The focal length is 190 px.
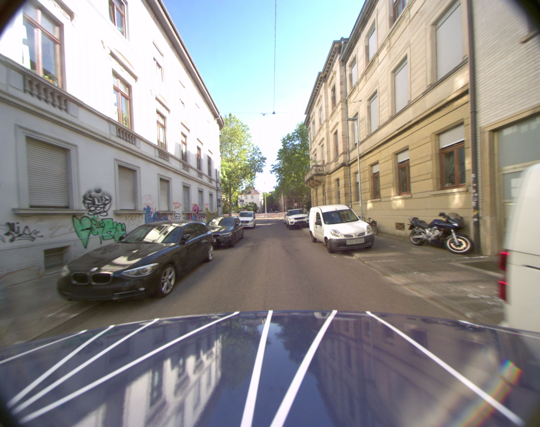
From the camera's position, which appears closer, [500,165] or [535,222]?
[535,222]

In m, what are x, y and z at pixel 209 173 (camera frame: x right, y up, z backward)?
(-6.30, 4.34, -19.51)

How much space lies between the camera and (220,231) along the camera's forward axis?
9103 millimetres

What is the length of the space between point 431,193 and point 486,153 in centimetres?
221

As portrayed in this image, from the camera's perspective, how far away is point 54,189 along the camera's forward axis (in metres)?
5.45

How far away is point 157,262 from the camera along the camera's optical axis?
3.71 m

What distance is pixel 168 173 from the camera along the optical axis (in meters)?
11.3

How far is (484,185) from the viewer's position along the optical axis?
198 inches

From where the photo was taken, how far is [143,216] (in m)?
8.70

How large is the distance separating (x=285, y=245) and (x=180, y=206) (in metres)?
7.57

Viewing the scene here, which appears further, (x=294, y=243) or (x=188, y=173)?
(x=188, y=173)

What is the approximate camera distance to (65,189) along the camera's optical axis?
569 centimetres

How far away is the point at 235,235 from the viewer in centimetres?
968

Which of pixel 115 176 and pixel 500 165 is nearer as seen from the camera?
pixel 500 165

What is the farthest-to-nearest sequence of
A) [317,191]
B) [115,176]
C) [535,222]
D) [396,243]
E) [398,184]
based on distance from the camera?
[317,191] → [398,184] → [396,243] → [115,176] → [535,222]

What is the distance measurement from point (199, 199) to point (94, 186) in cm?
988

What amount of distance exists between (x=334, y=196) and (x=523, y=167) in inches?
478

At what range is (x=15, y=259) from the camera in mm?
4416

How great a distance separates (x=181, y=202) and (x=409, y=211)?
12.8 m

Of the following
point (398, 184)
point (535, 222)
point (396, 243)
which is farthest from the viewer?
point (398, 184)

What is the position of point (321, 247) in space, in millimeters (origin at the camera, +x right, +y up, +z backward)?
(2352, -1482, -8901)

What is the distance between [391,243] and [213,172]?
1732cm

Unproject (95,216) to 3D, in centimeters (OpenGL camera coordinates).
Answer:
(-603, -3, -650)
